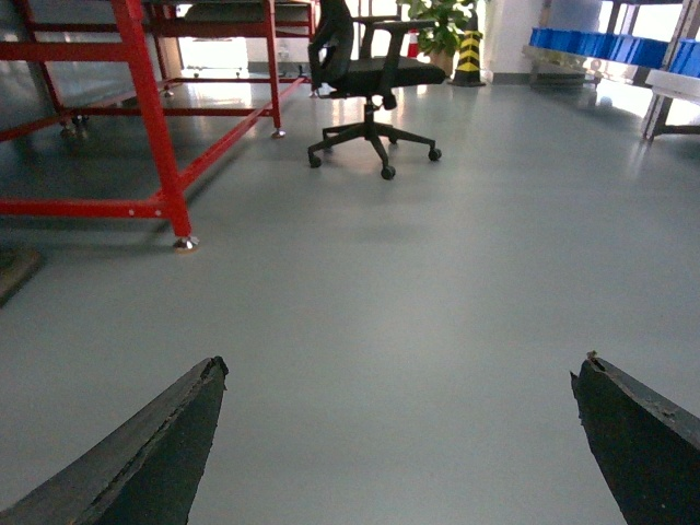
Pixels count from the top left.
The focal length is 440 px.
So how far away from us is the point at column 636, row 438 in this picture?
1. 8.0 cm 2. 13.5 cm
1
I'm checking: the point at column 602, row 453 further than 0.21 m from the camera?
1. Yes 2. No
2
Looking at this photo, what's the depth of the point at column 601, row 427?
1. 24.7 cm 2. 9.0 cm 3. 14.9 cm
2
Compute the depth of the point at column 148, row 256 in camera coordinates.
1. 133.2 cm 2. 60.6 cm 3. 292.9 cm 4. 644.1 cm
1
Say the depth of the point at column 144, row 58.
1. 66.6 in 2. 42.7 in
2
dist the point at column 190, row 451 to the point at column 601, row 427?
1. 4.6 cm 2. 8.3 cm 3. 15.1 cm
2
